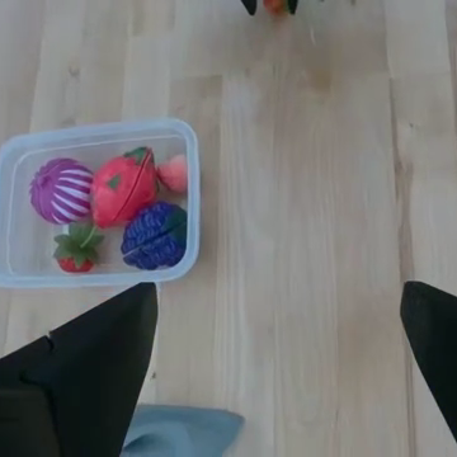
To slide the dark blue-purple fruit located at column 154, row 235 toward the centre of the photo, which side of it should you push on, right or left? left
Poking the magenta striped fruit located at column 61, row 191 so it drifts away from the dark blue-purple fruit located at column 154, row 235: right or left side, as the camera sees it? right
